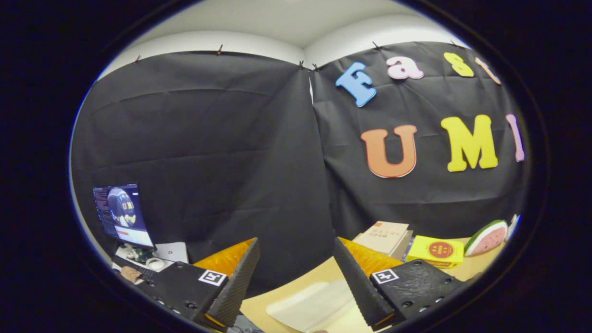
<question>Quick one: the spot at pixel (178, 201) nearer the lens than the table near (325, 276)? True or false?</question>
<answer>False.</answer>
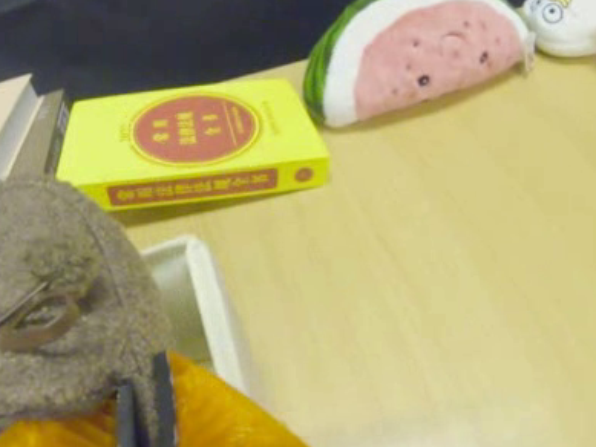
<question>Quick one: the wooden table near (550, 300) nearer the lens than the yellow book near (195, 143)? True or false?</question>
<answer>True.</answer>
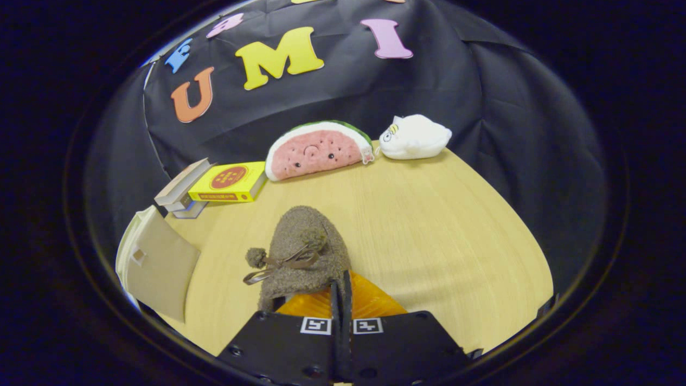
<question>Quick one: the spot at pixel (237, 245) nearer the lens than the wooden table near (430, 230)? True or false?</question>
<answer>False.</answer>
